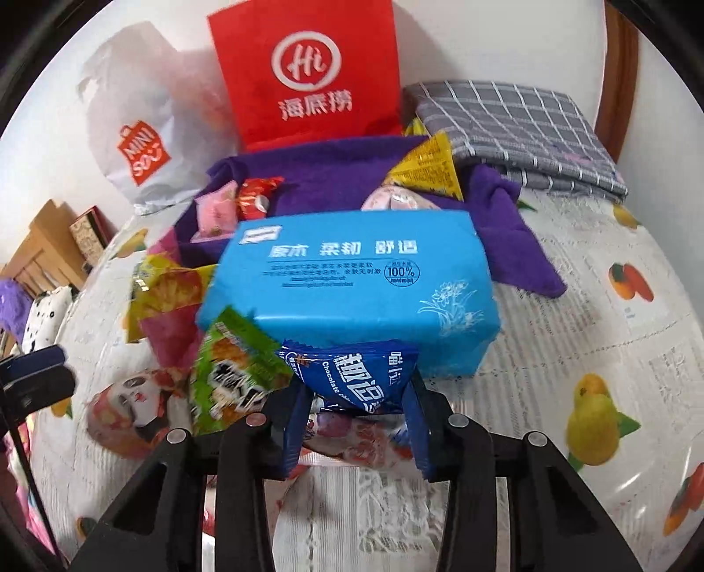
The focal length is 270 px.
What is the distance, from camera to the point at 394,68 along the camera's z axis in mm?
240

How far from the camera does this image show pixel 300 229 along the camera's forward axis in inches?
6.02

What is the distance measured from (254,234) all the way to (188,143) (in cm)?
27.7

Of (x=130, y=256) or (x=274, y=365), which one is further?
(x=130, y=256)

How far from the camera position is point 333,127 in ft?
1.007

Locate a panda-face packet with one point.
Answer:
(128, 405)

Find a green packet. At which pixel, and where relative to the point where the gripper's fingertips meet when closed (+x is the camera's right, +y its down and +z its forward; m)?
[233, 379], offset (-0.060, 0.001, -0.013)

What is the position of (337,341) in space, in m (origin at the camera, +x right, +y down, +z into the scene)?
(-0.009, 0.019, 0.125)

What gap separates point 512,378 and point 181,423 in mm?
198

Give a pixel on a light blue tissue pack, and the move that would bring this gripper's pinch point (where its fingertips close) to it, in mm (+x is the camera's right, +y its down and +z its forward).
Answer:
[352,286], offset (-3, -42, -6)

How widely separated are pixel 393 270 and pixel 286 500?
0.133 m

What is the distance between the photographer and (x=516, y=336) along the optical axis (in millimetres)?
160

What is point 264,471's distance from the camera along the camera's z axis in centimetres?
6.2

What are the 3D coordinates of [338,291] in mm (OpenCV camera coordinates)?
(-9, -4, 122)

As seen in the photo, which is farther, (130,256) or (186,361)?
(130,256)

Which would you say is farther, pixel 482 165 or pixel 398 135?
pixel 398 135

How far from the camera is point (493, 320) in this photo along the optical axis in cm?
11.0

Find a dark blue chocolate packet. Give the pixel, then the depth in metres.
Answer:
(361, 379), 0.090 metres

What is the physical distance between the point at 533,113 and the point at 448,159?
27.3 centimetres

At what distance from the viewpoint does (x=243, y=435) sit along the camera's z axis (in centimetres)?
6.7

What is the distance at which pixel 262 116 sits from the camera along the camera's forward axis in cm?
28.9
